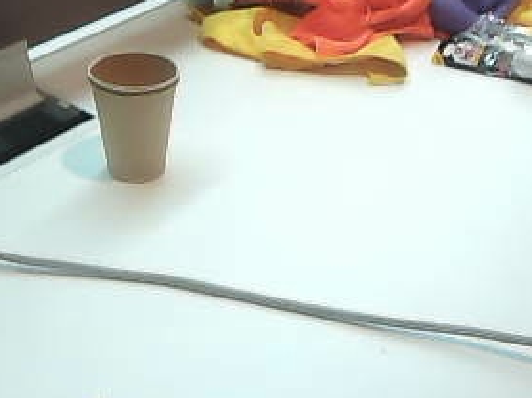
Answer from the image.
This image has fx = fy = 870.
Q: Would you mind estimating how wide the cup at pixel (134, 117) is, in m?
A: About 0.065 meters.
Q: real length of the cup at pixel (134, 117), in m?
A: close to 0.115 meters
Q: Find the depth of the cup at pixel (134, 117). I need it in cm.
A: It's roughly 72.7 centimeters from the lens.
